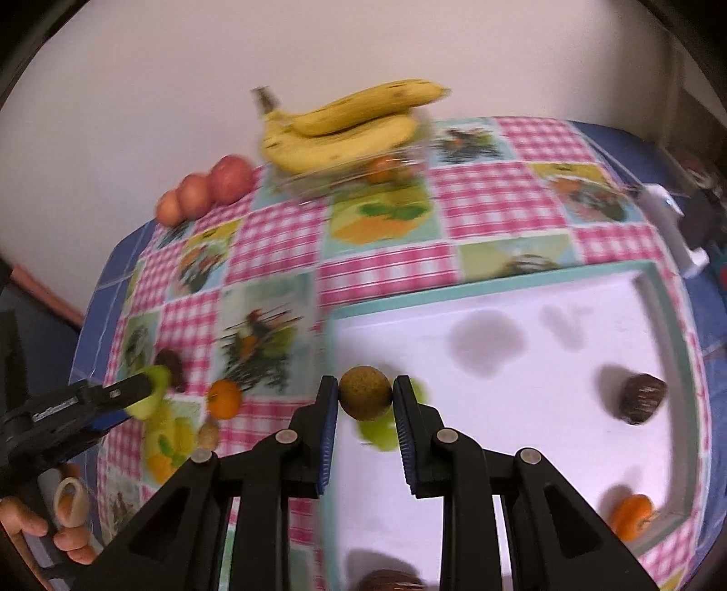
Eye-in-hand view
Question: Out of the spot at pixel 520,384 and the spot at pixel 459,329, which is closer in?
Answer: the spot at pixel 520,384

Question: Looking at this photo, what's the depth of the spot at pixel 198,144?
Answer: 360 millimetres

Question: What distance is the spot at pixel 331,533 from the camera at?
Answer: 139 millimetres

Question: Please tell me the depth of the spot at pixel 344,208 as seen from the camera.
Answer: 289 millimetres

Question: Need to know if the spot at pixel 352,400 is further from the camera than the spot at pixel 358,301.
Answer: no

